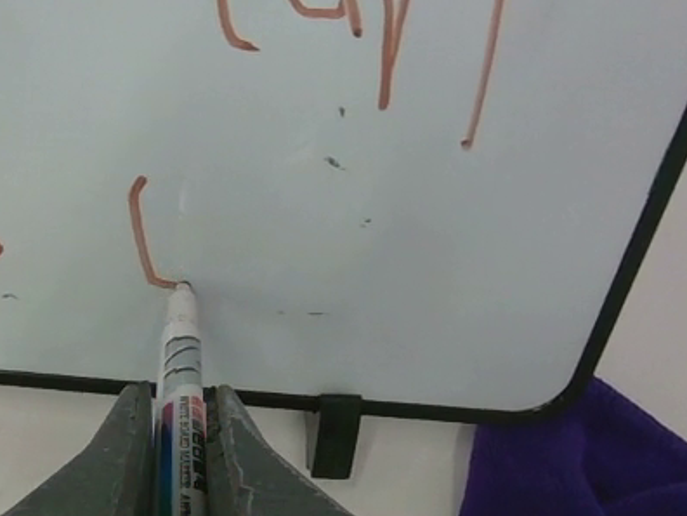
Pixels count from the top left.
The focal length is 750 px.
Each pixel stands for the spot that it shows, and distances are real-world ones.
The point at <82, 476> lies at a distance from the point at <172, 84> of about 12 cm.
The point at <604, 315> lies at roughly 24 cm from the camera.
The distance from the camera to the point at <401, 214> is 21 cm.
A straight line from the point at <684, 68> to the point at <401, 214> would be 7 cm long.
